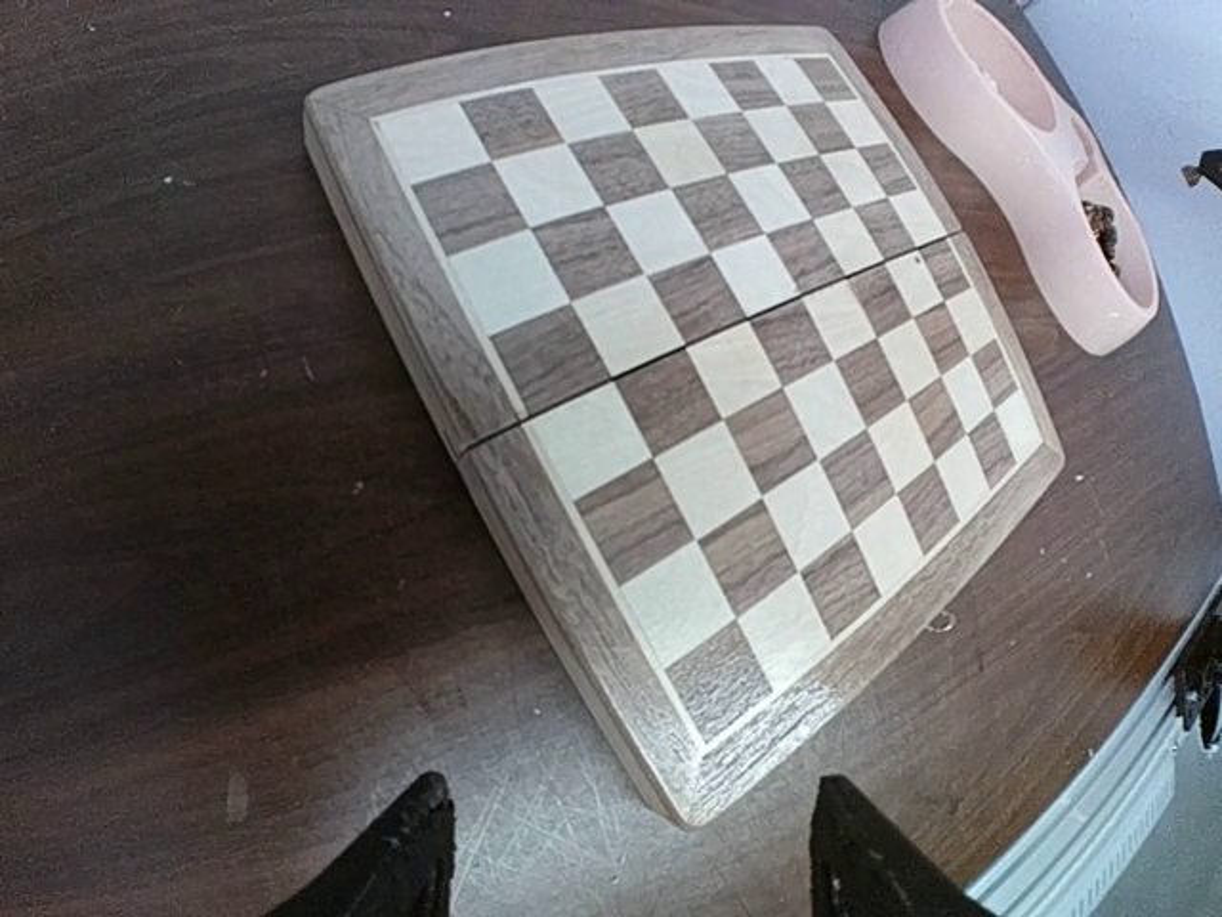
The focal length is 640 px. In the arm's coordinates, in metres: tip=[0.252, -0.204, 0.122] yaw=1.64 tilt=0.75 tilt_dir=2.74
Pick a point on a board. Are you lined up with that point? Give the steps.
Board: pixel (694, 314)
Going straight down, the gripper lands at: (499, 714)
Offset right in the image ≈ 0.058 m
Offset up in the image ≈ 0.136 m
Image right, in the arm's axes = (cos(yaw), sin(yaw)) = (cos(1.64), sin(1.64)) = (-0.069, 0.998)
Image up, in the arm's axes = (-sin(yaw), cos(yaw)) = (-0.998, -0.069)
Move = offset right · image right + offset up · image up = 0.058 · (-0.069, 0.998) + 0.136 · (-0.998, -0.069) = (-0.140, 0.049) m
Goal = tip + move = (0.252, -0.204) + (-0.140, 0.049) = (0.112, -0.155) m
Distance to move = √((-0.140)² + 0.049²) = 0.148 m
Lined up (within 0.02 m)? 0.148 ≥ 0.02, so no
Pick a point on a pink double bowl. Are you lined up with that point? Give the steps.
Pink double bowl: pixel (961, 67)
Going straight down, the gripper lands at: (499, 714)
Offset right in the image ≈ 0.254 m
Offset up in the image ≈ 0.361 m
Image right, in the arm's axes = (cos(yaw), sin(yaw)) = (cos(1.64), sin(1.64)) = (-0.069, 0.998)
Image up, in the arm's axes = (-sin(yaw), cos(yaw)) = (-0.998, -0.069)
Move = offset right · image right + offset up · image up = 0.254 · (-0.069, 0.998) + 0.361 · (-0.998, -0.069) = (-0.378, 0.229) m
Goal = tip + move = (0.252, -0.204) + (-0.378, 0.229) = (-0.126, 0.025) m
Distance to move = √((-0.378)² + 0.229²) = 0.442 m
Lined up (within 0.02 m)? 0.442 ≥ 0.02, so no
